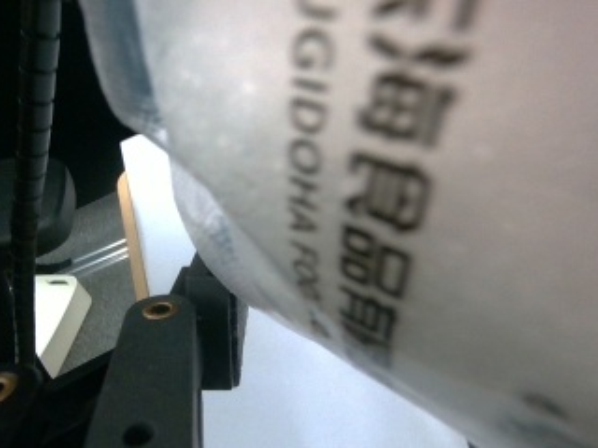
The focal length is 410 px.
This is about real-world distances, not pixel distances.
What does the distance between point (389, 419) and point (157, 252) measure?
0.171 metres

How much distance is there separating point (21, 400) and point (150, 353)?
0.020 metres

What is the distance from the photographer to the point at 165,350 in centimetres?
7.0

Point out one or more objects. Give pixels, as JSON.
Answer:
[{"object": "packet", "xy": [443, 187]}]

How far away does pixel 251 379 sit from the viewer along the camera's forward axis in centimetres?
19.4

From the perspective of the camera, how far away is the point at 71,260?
1.233 metres

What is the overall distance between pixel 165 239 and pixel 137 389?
219 mm

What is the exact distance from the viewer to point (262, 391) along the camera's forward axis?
0.622ft

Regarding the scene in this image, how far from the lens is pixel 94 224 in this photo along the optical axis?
1332 millimetres

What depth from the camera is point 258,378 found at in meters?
0.195

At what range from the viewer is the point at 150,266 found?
0.844 ft

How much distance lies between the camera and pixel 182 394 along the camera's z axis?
0.061 m

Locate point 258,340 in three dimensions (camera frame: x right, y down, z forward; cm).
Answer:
(-2.1, 6.0, 20.7)

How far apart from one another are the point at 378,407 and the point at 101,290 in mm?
1152

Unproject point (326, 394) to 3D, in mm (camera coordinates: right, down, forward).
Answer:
(12, 77, 183)
